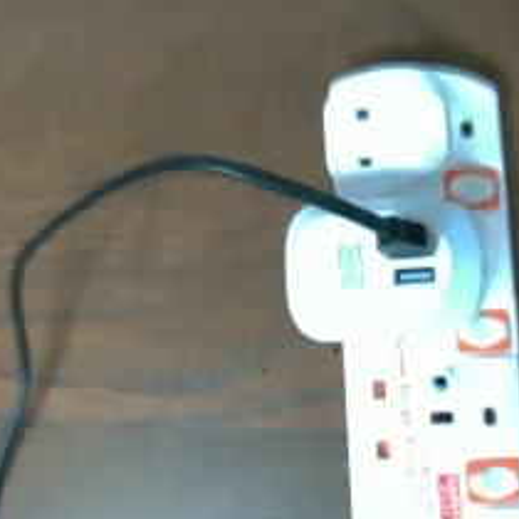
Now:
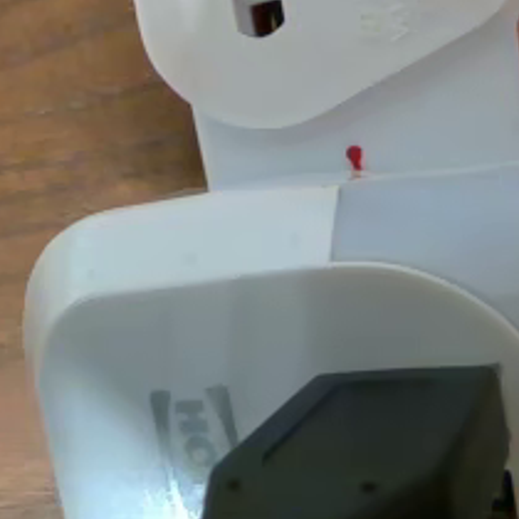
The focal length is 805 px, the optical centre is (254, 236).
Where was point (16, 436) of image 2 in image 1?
[206, 338]
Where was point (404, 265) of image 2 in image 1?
[415, 216]
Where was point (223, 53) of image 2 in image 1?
[354, 172]
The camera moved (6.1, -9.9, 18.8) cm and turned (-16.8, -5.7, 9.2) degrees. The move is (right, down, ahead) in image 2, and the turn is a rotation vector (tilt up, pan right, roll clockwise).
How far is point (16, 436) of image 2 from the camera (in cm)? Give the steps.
Same point in image 1: (206, 338)
Lens distortion: small
With the camera's turn undone = (206, 338) rotated by (16.8, 5.7, -9.2) degrees = (284, 101)
Disparity in y = 101 - 436 = -335 px
Pixels from centre = 101 - 236 = -135 px
Depth = (focal length * move down - pixels from centre * move ahead) / disparity = (805 * (-9.9) - (-135) * 18.8) / (-335) = (-7969.5 - (-2538)) / (-335) = -5431.5 / (-335) = 16.2 cm
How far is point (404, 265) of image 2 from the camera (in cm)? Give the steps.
Same point in image 1: (415, 216)
Lens distortion: small
With the camera's turn undone = (415, 216) rotated by (16.8, 5.7, -9.2) degrees = (487, -67)
Disparity in y = -67 - 265 = -332 px
Pixels from centre = -67 - 236 = -303 px
Depth = (focal length * move down - pixels from centre * move ahead) / disparity = (805 * (-9.9) - (-303) * 18.8) / (-332) = (-7969.5 - (-5696.4)) / (-332) = -2273.1 / (-332) = 6.8 cm
